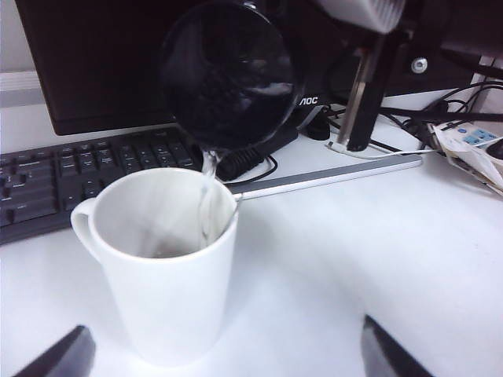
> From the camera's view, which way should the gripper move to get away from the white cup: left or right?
right
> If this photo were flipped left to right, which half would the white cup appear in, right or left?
right
